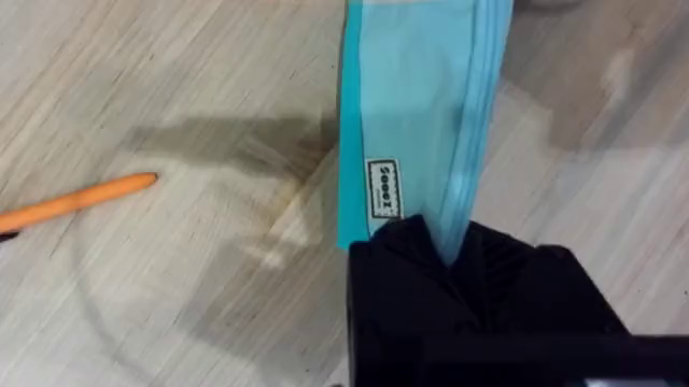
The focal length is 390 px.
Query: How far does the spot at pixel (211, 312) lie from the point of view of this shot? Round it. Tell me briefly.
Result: Its depth is about 24 cm.
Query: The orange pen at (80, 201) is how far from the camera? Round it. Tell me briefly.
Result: Roughly 22 cm from the viewpoint.
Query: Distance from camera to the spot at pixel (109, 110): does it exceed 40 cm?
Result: no
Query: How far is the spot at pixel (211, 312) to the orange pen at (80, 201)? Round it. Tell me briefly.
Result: Approximately 10 cm.
